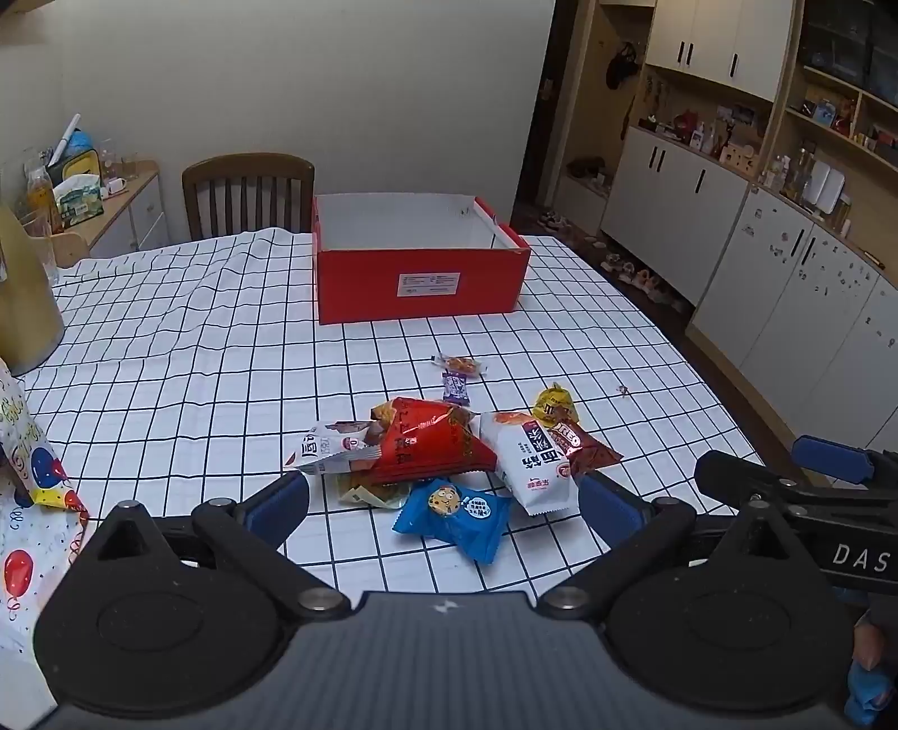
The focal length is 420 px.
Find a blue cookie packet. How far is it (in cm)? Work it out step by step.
Position in the image: (455, 514)
Opposite edges: (407, 496), (502, 534)
Apparent size = sqrt((502 - 407)^2 + (534 - 496)^2) = 102 px
Real size: about 8.2 cm
Depth = focal length * real size / apparent size = 420 * 8.2 / 102 = 33.8 cm
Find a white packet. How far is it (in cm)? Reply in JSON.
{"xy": [531, 464], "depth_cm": 32.7}
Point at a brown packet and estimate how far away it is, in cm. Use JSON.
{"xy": [584, 450], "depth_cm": 34.8}
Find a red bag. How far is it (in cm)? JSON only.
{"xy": [433, 444], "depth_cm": 33.4}
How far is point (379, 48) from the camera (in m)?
0.98
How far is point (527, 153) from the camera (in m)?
2.96
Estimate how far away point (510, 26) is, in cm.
101.7
